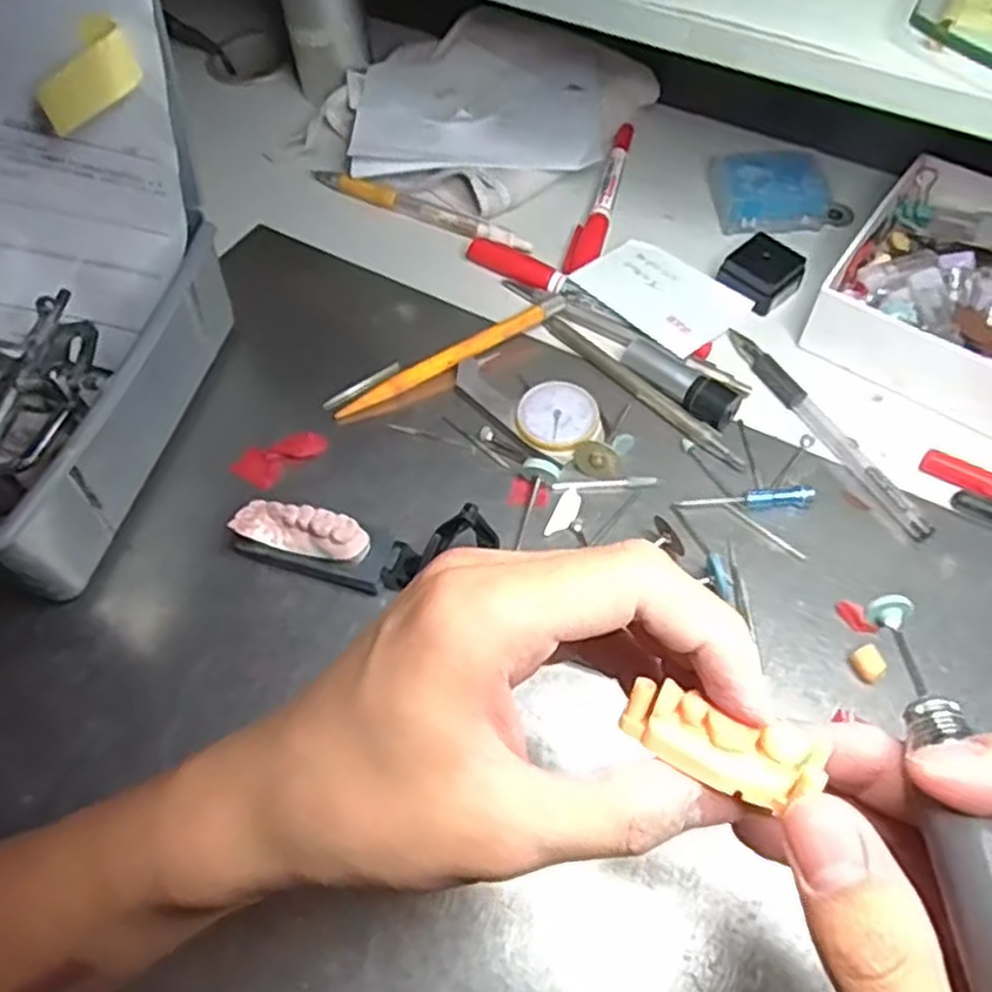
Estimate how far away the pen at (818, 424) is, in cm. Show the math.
Edge pixels: (729, 331), (929, 538)
Actual size parallel to the image plane ≈ 13.3 cm
Size in pixels = √((929 - 729)² + (538 - 331)²) = 288 px
Focal length ≈ 800 px
Distance = focal length × actual size / size in pixels = 800 × 13.3 / 288 = 36.9 cm
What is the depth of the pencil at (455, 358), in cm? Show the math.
Edge pixels: (334, 416), (564, 302)
Actual size parallel to the image plane ≈ 12.7 cm
Size in pixels = √((564 - 334)² + (416 - 302)²) = 257 px
Distance = focal length × actual size / size in pixels = 800 × 12.7 / 257 = 39.5 cm
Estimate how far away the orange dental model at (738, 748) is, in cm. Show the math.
Edge pixels: (623, 709), (825, 786)
Actual size parallel to the image plane ≈ 5.0 cm
Size in pixels = √((825 - 623)² + (786 - 709)²) = 216 px
Distance = focal length × actual size / size in pixels = 800 × 5.0 / 216 = 18.5 cm
